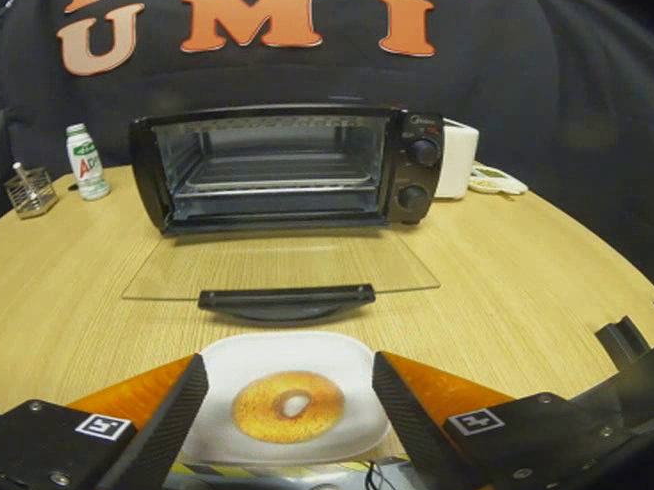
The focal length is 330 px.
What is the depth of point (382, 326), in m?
0.282
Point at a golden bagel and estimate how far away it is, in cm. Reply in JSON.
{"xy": [288, 406], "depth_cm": 21.2}
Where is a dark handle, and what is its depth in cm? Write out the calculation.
Position in the image: (286, 300)
Edge pixels: (200, 308), (374, 301)
Span in pixels = √((374 − 200)² + (308 − 301)²) = 174 px
Actual span ≈ 14.3 cm
Distance from the camera = focal length × actual span / span in pixels = 330 × 14.3 / 174 = 27.1 cm
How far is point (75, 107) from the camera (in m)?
0.823
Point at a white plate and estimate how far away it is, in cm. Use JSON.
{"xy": [249, 365], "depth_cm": 24.5}
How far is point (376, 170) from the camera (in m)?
0.384
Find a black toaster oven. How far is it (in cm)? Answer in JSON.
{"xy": [280, 167], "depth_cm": 46.8}
